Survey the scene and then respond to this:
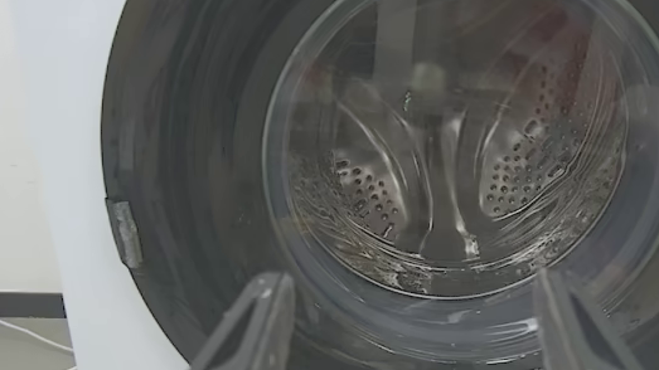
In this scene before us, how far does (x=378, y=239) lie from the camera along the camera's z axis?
51.7 cm

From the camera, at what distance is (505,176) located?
0.49 m

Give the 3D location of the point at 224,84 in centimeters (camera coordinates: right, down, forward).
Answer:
(-6.6, -6.3, 42.3)

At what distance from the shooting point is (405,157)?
0.49 meters

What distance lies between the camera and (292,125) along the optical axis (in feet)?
1.53

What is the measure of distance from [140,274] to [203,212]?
6.2 cm

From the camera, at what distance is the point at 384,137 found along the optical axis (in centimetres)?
48.3

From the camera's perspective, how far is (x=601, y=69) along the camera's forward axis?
0.43 meters

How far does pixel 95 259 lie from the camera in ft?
1.57

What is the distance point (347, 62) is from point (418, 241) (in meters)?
0.16

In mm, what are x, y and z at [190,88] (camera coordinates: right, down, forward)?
(-85, -59, 416)

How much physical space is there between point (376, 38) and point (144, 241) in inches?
8.27

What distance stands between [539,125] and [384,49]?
0.13m

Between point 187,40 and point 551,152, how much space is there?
276 millimetres

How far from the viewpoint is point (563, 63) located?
44.2 cm

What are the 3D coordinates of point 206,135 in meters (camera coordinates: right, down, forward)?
(-0.080, -0.031, 0.432)

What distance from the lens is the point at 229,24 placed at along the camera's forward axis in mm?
405

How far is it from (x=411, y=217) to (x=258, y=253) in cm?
12.7
